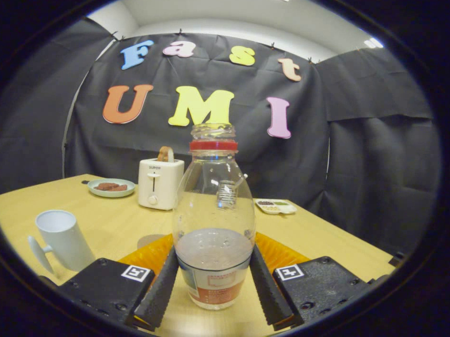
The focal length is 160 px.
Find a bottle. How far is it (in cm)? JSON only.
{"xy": [214, 212], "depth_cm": 9.4}
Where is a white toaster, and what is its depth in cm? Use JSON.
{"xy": [161, 174], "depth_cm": 43.1}
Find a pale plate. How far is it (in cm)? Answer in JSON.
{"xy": [103, 193], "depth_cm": 43.5}
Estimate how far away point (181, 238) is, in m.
0.098
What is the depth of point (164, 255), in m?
0.097
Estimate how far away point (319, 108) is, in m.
0.858
